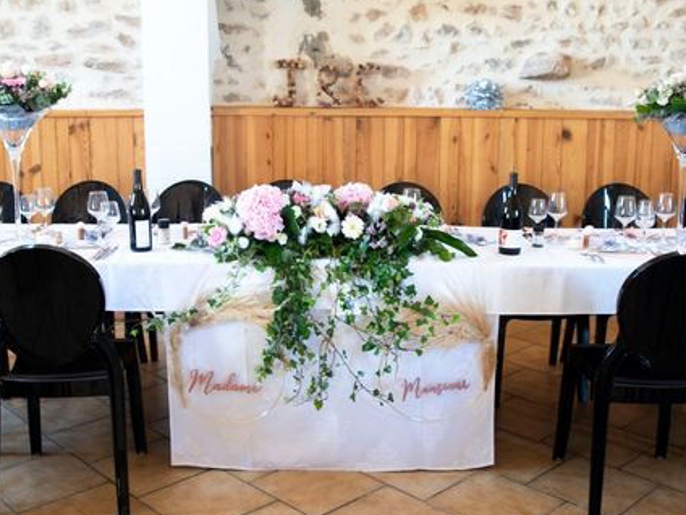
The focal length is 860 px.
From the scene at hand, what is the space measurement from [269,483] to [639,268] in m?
1.50

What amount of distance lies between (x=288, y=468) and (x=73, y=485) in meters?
0.78

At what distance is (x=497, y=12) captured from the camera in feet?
17.2

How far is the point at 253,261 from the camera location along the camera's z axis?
2908 mm

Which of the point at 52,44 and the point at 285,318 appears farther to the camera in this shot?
the point at 52,44

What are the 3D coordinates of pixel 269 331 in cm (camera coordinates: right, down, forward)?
(-25, 25, 295)

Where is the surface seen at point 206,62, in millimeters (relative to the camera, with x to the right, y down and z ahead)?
(-781, -1113, 4854)

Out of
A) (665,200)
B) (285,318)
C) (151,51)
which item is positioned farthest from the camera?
(151,51)

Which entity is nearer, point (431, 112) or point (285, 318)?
point (285, 318)

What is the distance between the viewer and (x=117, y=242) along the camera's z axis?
3.50 m

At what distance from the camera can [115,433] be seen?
2.85m

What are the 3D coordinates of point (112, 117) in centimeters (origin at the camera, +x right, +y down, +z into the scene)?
(-141, -86, 521)

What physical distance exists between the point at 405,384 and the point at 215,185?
254 centimetres

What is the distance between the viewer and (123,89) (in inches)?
207

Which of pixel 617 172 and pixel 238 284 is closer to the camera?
pixel 238 284

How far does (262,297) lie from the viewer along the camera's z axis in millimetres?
3005

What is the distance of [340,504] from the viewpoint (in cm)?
300

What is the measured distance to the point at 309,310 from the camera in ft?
9.74

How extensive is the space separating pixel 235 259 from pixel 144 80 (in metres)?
2.31

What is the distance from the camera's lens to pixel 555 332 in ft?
14.4

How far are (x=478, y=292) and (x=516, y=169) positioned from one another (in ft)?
7.91

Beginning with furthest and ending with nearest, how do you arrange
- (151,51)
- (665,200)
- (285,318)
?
(151,51), (665,200), (285,318)

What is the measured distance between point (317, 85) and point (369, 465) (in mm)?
2770
